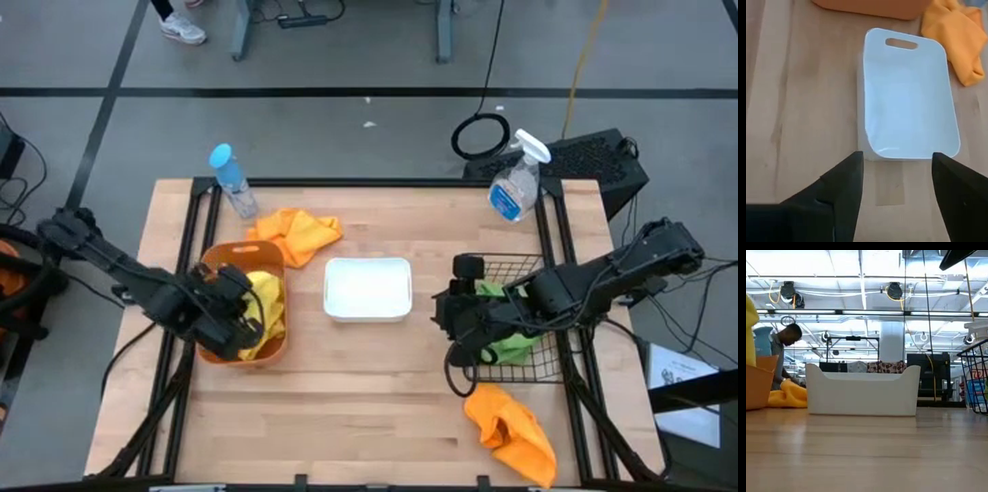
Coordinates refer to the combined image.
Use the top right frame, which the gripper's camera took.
How far away does the spot at 783,45 sit from the point where this was shot?
A) 36 centimetres B) 18 centimetres C) 4 centimetres D) 8 centimetres
-> A)
Which is closer: the spot at 807,114, the spot at 968,38?
A) the spot at 807,114 B) the spot at 968,38
-> A)
how far away is the spot at 778,138 from the white tub near 908,101
A) 11 centimetres B) 23 centimetres
-> B)
Estimate the camera's range to the white tub near 908,101.
A) 40 centimetres B) 25 centimetres C) 15 centimetres
-> A)
